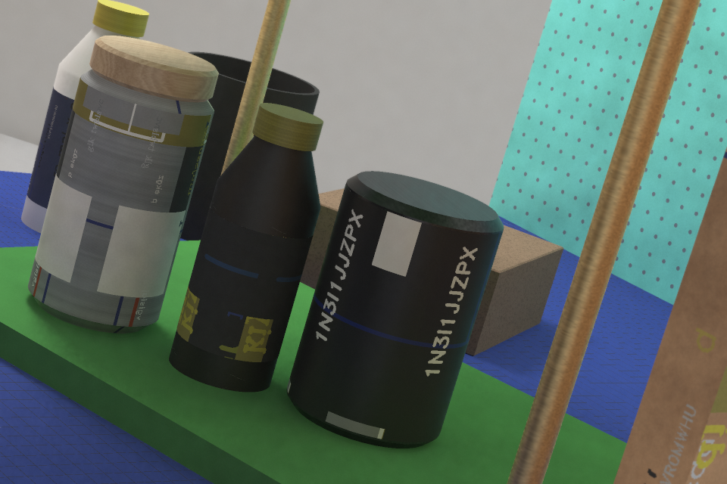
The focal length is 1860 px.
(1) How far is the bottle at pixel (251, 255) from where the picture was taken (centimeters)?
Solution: 83.4 centimeters
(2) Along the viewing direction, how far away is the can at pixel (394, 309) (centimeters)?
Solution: 81.3 centimeters
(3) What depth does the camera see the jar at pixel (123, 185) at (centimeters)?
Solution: 85.4 centimeters
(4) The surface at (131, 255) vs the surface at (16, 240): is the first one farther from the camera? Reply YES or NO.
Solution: NO
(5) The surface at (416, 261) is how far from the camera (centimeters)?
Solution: 80.8 centimeters
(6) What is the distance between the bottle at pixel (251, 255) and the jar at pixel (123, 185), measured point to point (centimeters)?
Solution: 7.1 centimeters
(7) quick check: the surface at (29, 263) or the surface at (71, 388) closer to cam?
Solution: the surface at (71, 388)
